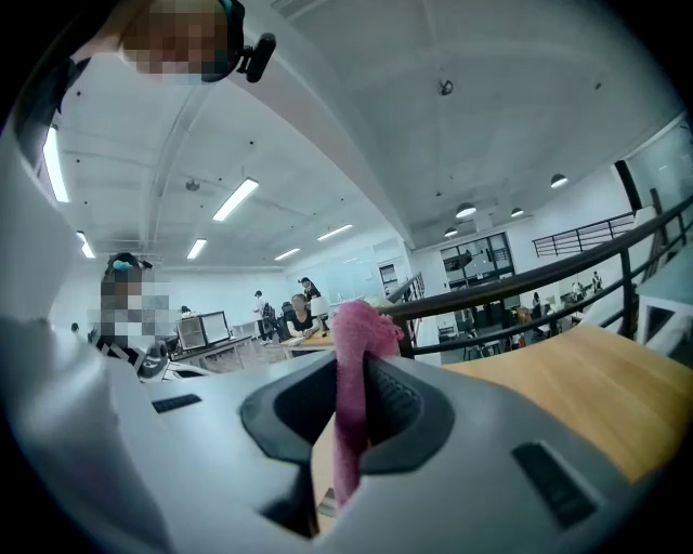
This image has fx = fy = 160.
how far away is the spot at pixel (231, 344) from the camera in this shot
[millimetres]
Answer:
Approximately 1893 millimetres.
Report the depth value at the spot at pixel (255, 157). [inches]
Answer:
89.3 inches from the camera.
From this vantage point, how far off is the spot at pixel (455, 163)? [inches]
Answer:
That's 114.3 inches.
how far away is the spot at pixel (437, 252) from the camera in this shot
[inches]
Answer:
The spot at pixel (437, 252) sits about 221.6 inches away.
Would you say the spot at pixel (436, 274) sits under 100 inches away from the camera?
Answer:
no
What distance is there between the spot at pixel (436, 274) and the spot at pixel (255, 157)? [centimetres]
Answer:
Just about 623.2 centimetres.
